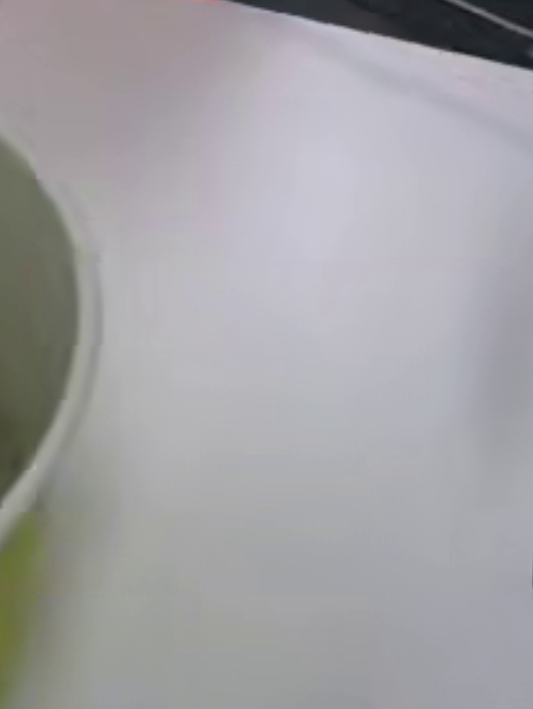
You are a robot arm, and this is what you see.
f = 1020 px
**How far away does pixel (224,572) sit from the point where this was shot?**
I'd say 0.479m.

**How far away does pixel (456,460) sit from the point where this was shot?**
I'd say 0.533m.

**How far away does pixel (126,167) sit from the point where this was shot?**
I'd say 0.615m.

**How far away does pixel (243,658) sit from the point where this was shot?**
I'd say 0.459m.

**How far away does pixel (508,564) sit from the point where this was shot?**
I'd say 0.505m.

